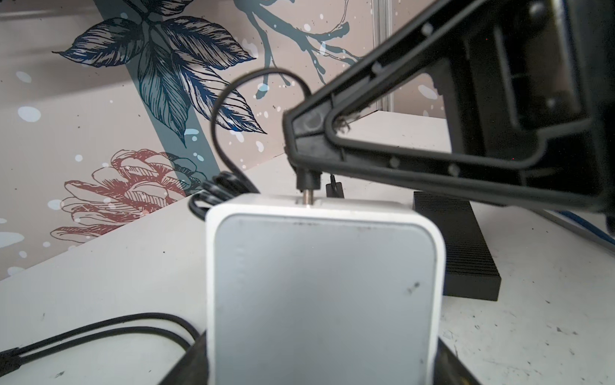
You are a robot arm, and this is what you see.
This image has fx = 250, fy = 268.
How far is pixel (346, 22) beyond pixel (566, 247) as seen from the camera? 42.6 cm
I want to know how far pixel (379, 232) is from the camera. 7.1 cm
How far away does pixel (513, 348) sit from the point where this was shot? 19.6 cm
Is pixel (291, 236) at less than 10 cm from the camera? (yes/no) yes
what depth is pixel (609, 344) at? 18.6 cm
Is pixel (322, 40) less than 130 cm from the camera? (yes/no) yes
